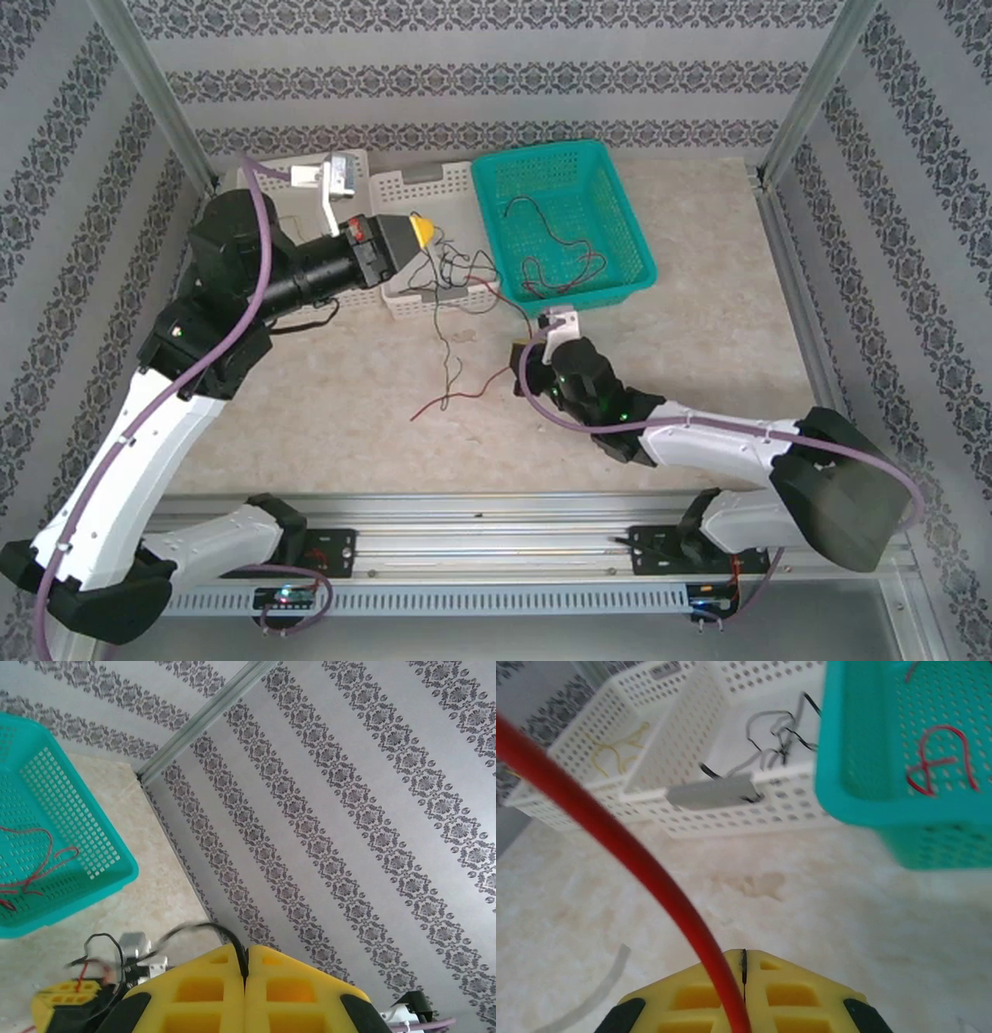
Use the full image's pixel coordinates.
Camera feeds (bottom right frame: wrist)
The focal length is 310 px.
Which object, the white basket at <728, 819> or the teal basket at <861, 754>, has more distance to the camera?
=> the white basket
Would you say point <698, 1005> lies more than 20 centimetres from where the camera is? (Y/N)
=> N
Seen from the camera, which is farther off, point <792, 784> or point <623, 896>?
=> point <623, 896>
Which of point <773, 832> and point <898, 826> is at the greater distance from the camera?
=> point <773, 832>
